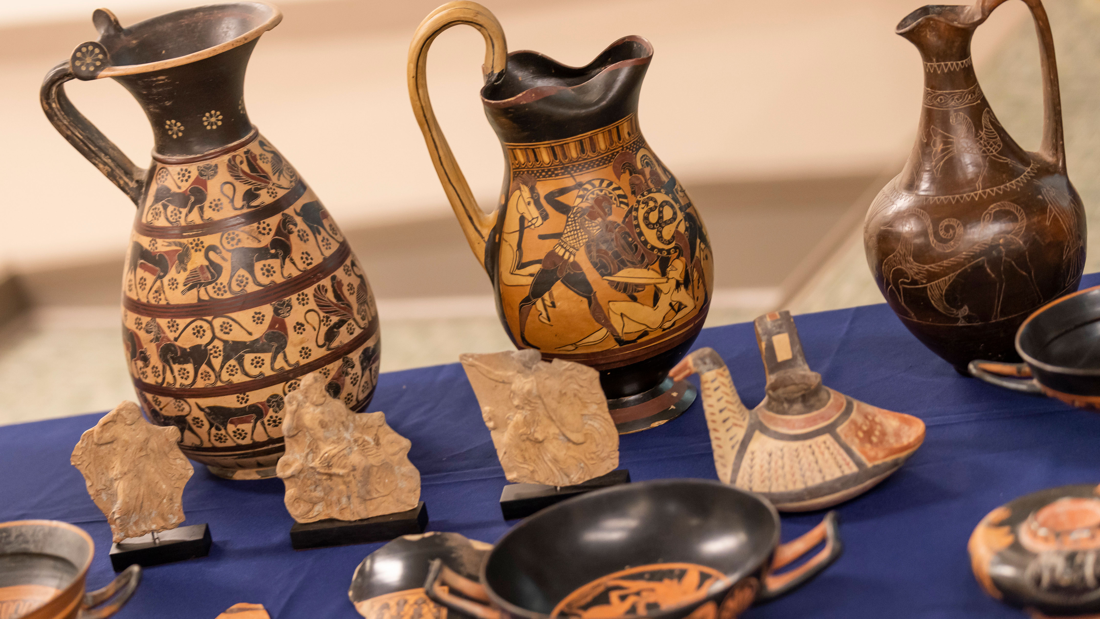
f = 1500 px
Measured along its longest side, the larger of the black painted neck of vase at [566, 93] and the black display stand at [359, 529] is the black painted neck of vase.
Judging from the image, the pottery shard at [544, 417] is about 5.1 inches long.
The breadth of the pottery shard at [544, 417] is about 3.6 inches.
